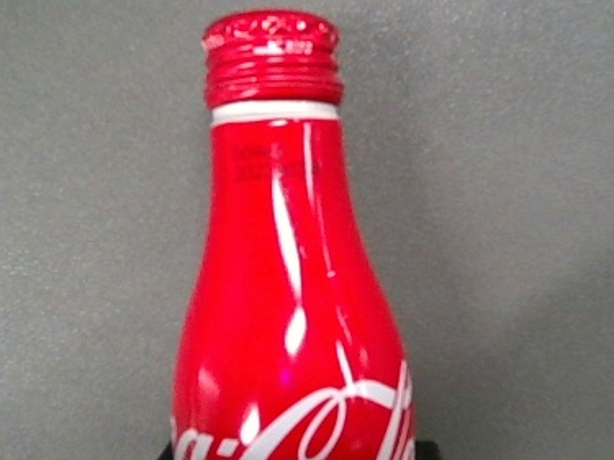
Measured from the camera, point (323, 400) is 11.0 cm away.
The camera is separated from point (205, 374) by 11.6 cm.
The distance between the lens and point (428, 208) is 15.8 cm.
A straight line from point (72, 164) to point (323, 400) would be 9.3 cm long.
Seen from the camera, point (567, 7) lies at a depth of 15.3 cm.
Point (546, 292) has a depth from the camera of 15.7 cm.
